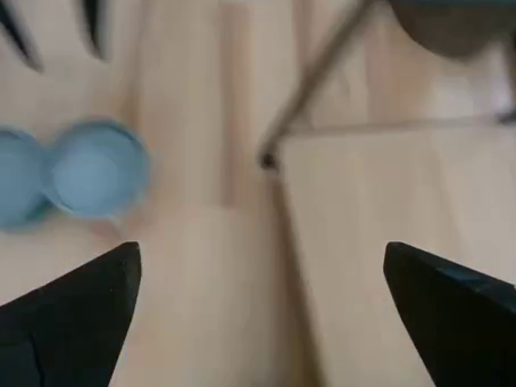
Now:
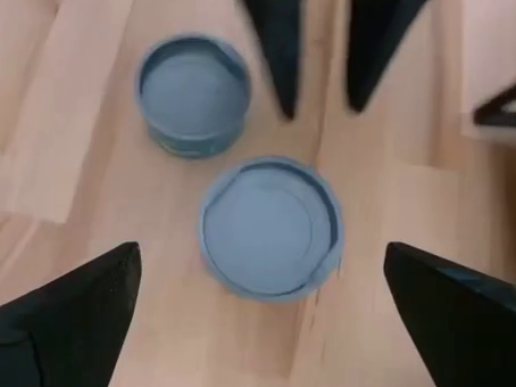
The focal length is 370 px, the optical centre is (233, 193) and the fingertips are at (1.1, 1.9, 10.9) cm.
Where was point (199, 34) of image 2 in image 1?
out of view
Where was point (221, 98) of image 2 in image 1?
[27, 176]
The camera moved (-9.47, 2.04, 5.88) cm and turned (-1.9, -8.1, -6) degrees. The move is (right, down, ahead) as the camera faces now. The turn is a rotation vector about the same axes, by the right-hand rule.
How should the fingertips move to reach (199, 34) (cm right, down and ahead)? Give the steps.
Same point in image 1: out of view, so can't triangulate
Estimated depth ≈ 21.1 cm
Right of the camera = (x − centre x) × depth ÷ focal length = (199 − 233) × 21.1 ÷ 370 = -1.9 cm
Down from the camera = (y − centre y) × depth ÷ focal length = (34 − 193) × 21.1 ÷ 370 = -9.1 cm
From the fingertips = (right, down, depth) − fingertips = (-1.9, -9.1, 21.1) − (1.1, 1.9, 10.9) = (-3.0, -11.0, 10.2) cm
Between the fingers? no
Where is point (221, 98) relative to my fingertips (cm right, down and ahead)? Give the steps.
Same point in image 1: (27, 176)
Lens distortion: small
Corrected for the turn = (27, 176) rotated by (1.9, 8.1, 6) degrees = (94, 148)
Parallax in x = 94 − 221 = -127 px
Pixels from centre = 94 − 233 = -139 px
Depth = (focal length × move right − pixels from centre × move ahead) ÷ parallax = (370 × (-9.47) − (-139) × 5.88) ÷ (-127) = (-3503.9 − (-817.32)) ÷ (-127) = -2686.58 ÷ (-127) = 21.2 cm
Right of the camera = (x − centre x) × depth ÷ focal length = (221 − 233) × 21.2 ÷ 370 = -0.7 cm
Down from the camera = (y − centre y) × depth ÷ focal length = (98 − 193) × 21.2 ÷ 370 = -5.4 cm
From the fingertips = (right, down, depth) − fingertips = (-0.7, -5.4, 21.2) − (1.1, 1.9, 10.9) = (-1.8, -7.3, 10.3) cm
Between the fingers? no
